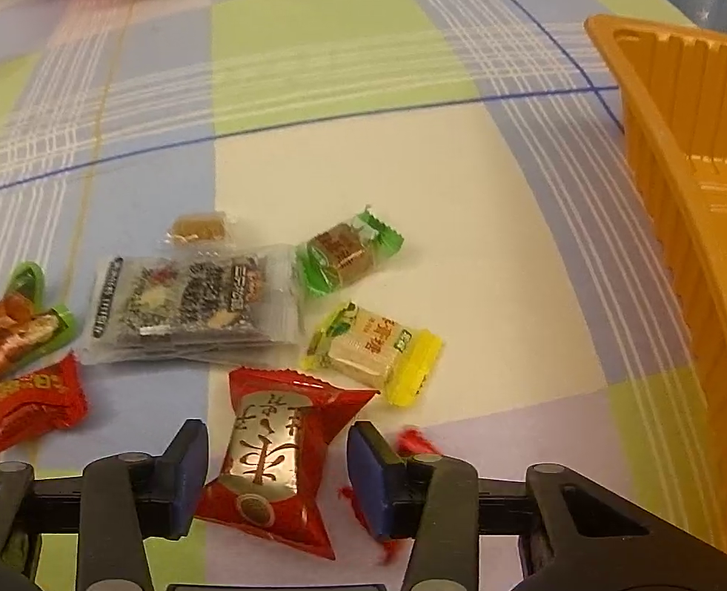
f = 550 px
Identify the one closer to the camera: the red-gold candy at (278, 456) or the spot at pixel (156, 273). Answer in a sentence.
Answer: Checking the red-gold candy at (278, 456) against the spot at pixel (156, 273), the one with less depth is the red-gold candy at (278, 456).
Identify the one closer to the camera: the spot at pixel (266, 225) or the orange tray at (722, 248). Answer in a sentence.
Answer: Checking the spot at pixel (266, 225) against the orange tray at (722, 248), the one with less depth is the orange tray at (722, 248).
Identify the one closer to the camera: the spot at pixel (585, 249) or the spot at pixel (692, 354). Answer in a sentence.
Answer: Checking the spot at pixel (585, 249) against the spot at pixel (692, 354), the one with less depth is the spot at pixel (692, 354).
Identify the one closer to the camera: the spot at pixel (146, 79) or the spot at pixel (653, 376). Answer in a sentence.
Answer: Checking the spot at pixel (146, 79) against the spot at pixel (653, 376), the one with less depth is the spot at pixel (653, 376).
Estimate the true distance between the red-gold candy at (278, 456) and the orange tray at (722, 248). Answer in a sentence.
Answer: The direct distance between the red-gold candy at (278, 456) and the orange tray at (722, 248) works out to 0.146 metres.
